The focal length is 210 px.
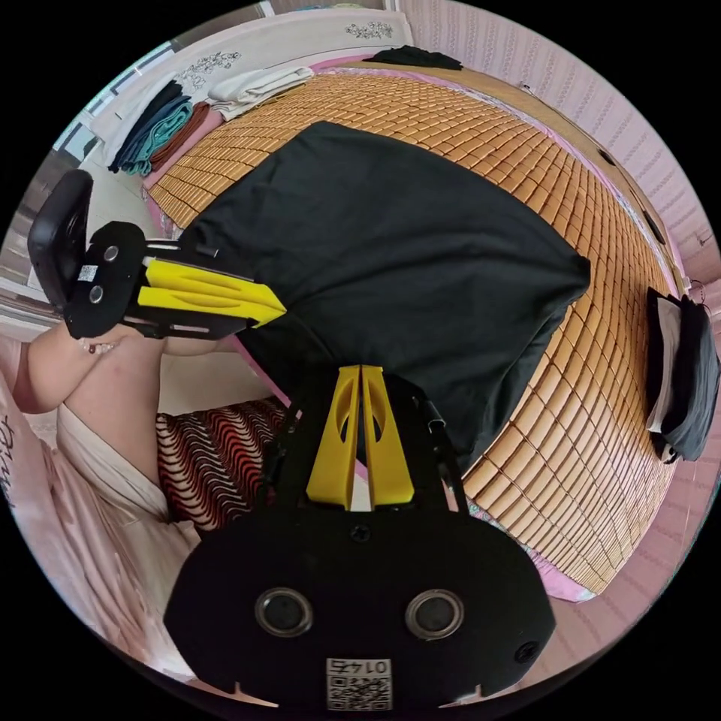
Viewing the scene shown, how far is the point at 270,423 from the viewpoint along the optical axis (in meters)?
0.41

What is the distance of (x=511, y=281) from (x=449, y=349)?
9.3 centimetres

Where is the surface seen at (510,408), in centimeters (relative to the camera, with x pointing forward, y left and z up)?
(14.4, -11.9, -3.1)

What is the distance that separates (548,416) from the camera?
0.16 m

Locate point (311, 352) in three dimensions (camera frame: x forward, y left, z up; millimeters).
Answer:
(177, 44, 15)

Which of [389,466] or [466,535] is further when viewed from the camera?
[389,466]

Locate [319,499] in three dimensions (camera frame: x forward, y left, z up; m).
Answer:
(0.058, 0.013, -0.040)

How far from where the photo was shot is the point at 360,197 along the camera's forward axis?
0.18 m

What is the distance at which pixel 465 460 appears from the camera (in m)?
0.15

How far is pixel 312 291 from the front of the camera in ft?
0.58

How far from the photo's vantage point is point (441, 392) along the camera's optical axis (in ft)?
0.53

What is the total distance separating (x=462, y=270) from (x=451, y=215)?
6.6cm

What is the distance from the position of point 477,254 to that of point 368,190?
13.5 cm

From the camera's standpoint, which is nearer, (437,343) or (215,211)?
(437,343)

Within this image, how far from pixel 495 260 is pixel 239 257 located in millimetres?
262

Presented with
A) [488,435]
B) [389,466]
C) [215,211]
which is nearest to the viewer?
[389,466]

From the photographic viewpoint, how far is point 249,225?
19.2 centimetres

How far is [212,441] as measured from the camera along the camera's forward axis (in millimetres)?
280

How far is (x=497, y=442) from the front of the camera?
0.16m

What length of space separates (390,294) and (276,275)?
4.42 inches

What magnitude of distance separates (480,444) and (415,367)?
0.277 ft

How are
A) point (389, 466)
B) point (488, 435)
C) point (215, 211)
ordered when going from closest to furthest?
point (389, 466) → point (488, 435) → point (215, 211)
